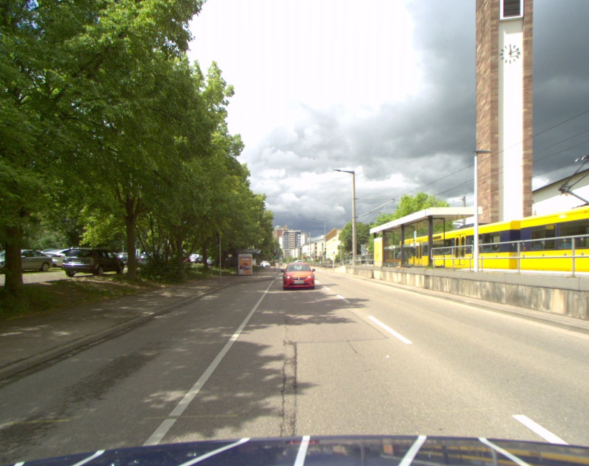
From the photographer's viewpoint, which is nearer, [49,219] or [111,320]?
[49,219]

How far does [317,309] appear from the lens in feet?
36.4

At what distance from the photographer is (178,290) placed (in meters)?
18.9

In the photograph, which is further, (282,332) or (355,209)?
(355,209)

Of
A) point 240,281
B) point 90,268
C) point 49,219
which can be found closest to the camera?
point 49,219

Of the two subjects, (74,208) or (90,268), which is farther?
(90,268)

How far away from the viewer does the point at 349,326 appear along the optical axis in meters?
8.19

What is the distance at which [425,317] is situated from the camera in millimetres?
8950

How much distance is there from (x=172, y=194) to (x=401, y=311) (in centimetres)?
835

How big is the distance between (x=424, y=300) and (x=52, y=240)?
43.1m

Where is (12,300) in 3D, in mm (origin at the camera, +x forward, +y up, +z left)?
(10622, -2089, 8544)

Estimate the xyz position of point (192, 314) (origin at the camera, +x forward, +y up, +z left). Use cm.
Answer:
(1135, -275, 336)

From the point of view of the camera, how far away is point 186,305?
13684 mm

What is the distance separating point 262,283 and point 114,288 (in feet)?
34.8

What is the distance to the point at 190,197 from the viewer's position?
1274 cm

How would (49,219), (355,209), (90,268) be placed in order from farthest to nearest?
(355,209)
(90,268)
(49,219)

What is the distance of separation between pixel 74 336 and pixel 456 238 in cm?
2235

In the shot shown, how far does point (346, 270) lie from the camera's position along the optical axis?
3551 centimetres

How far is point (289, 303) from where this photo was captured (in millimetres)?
13234

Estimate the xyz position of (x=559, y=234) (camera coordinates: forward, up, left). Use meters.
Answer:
(14.21, -0.11, -11.29)

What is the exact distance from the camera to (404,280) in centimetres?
1753

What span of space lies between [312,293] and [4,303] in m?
11.3

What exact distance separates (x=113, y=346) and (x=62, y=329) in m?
2.28
